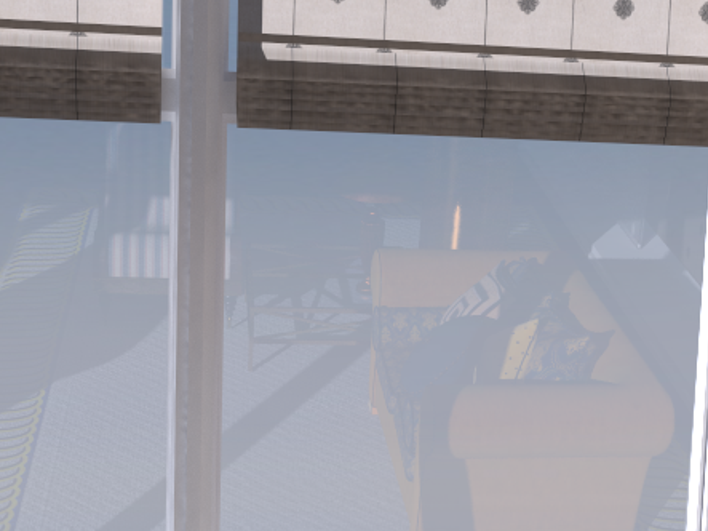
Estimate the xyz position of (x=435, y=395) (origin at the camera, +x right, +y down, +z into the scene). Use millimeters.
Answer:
(1497, 2388, 25863)

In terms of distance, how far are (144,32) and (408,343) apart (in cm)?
2248

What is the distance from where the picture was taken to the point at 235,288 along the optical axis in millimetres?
25645

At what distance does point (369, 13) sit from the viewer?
12.2 feet

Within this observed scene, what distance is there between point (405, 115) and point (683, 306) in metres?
23.8

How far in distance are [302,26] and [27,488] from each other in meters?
21.5

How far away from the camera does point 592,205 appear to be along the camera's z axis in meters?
27.1

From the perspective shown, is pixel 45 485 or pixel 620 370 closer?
pixel 45 485

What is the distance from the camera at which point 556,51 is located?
12.4 ft

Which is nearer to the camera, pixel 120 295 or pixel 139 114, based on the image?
pixel 139 114

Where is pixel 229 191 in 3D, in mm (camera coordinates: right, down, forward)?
(-2245, -1337, 26120)

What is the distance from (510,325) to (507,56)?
74.6 ft

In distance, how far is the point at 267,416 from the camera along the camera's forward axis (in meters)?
25.3

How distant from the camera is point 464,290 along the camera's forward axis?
26354 mm

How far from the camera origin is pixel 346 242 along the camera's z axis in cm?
2634

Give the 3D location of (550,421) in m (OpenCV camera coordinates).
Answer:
(3.66, 2.90, 26.07)

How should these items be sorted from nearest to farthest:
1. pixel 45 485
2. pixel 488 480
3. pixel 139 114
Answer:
pixel 139 114
pixel 45 485
pixel 488 480

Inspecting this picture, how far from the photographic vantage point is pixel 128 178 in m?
25.7

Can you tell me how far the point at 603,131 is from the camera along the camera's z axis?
12.4ft

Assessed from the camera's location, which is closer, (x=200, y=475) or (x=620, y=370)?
(x=200, y=475)

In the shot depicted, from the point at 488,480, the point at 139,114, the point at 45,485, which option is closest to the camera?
the point at 139,114

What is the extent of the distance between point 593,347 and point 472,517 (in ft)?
12.9

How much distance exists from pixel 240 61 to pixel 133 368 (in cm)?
2157
